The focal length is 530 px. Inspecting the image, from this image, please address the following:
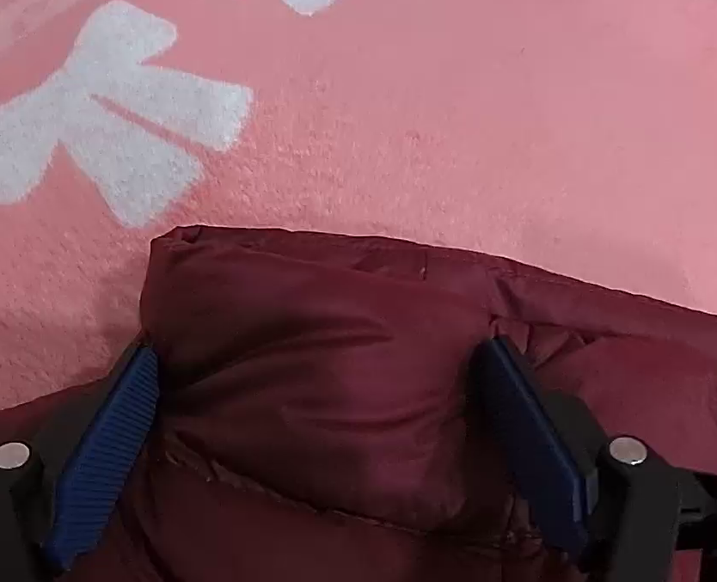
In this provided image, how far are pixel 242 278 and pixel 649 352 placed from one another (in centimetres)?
10.8

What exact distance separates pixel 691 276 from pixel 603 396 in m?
0.144

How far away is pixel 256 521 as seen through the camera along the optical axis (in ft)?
0.344

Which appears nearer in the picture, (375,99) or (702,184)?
(375,99)

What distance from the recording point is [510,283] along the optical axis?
135 mm

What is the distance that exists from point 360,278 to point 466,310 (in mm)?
27

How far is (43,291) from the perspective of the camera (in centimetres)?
13.1

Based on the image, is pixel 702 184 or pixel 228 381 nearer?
pixel 228 381

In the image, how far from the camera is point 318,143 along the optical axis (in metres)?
0.194

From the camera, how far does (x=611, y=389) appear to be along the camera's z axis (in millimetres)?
122

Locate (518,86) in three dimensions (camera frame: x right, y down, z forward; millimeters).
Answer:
(87, -105, 258)

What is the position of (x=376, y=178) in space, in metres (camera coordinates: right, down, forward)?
(0.007, -0.042, 0.194)

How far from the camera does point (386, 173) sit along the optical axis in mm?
198

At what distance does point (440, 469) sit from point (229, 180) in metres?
0.115

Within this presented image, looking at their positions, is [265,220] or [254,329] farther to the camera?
[265,220]

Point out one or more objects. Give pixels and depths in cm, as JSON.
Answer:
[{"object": "pink blanket", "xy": [444, 94], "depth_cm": 23.5}]

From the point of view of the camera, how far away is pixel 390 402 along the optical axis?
0.109 m

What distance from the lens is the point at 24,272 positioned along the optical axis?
132mm
